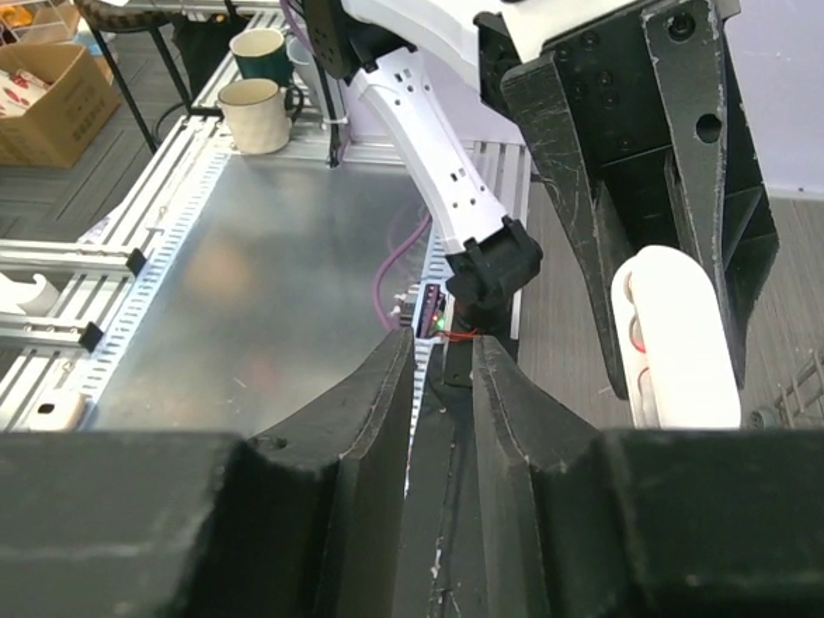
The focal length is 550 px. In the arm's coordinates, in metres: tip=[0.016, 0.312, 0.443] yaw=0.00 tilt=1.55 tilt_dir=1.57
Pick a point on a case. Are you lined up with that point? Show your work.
Case: pixel (674, 343)
Spot straight below the gripper: (460, 602)
Gap right in the picture ≈ 0.064 m
Gap up in the picture ≈ 0.002 m
Picture right, in the arm's axes = (cos(yaw), sin(yaw)) = (cos(0.00), sin(0.00)) = (1.000, 0.000)
Picture up, in the arm's axes = (-sin(yaw), cos(yaw)) = (0.000, 1.000)
Move = gap right · picture right + gap up · picture up = 0.064 · (1.000, 0.000) + 0.002 · (0.000, 1.000) = (0.064, 0.002) m
New position = tip + move = (0.016, 0.312) + (0.064, 0.002) = (0.080, 0.314) m
Length of the move = √(0.064² + 0.002²) = 0.064 m
Lined up (within 0.02 m)? 0.064 ≥ 0.02, so no
